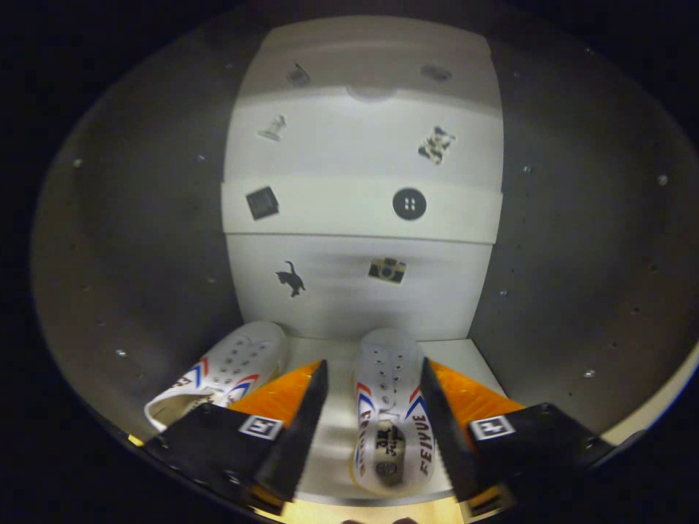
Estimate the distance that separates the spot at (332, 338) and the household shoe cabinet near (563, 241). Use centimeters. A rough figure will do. ~32 cm
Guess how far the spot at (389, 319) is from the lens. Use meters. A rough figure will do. ~0.32 m
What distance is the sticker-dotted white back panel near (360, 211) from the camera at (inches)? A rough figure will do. ~11 in
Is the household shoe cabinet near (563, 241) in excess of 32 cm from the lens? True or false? false
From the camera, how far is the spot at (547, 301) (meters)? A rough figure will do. ~0.15 m
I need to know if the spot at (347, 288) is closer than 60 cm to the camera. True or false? true
